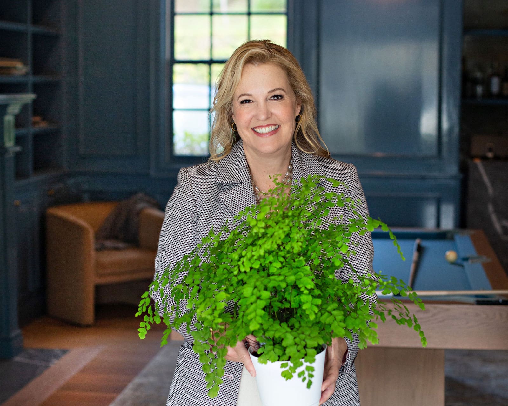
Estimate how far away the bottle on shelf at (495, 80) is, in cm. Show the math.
Edges: (494, 63), (494, 97)
Physical size ≈ 29.7 cm
Size in the image = 97 − 63 = 34 px
Focal length ≈ 640 px
Distance from the camera = focal length × physical size ÷ size in the image = 640 × 29.7 ÷ 34 = 559.1 cm
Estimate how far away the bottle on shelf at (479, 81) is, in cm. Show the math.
Edges: (479, 67), (479, 99)
Physical size ≈ 27.8 cm
Size in the image = 99 − 67 = 32 px
Distance from the camera = focal length × physical size ÷ size in the image = 640 × 27.8 ÷ 32 = 556.0 cm
